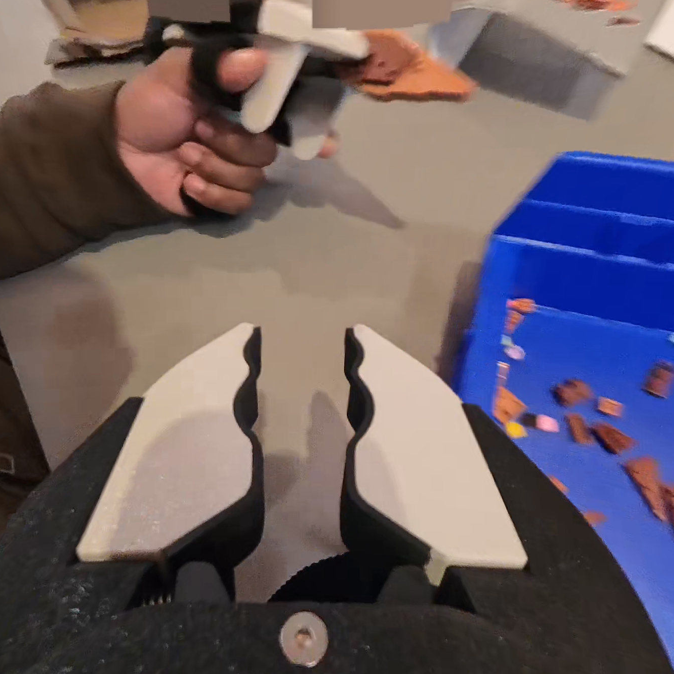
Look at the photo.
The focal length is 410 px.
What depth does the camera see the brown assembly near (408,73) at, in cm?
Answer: The depth is 20.6 centimeters.
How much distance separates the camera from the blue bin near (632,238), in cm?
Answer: It's about 21.3 centimeters away.
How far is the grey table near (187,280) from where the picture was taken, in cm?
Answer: About 29.5 centimeters from the camera.
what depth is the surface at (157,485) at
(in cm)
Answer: It's 6.9 centimeters away.
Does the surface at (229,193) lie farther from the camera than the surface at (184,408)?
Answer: Yes
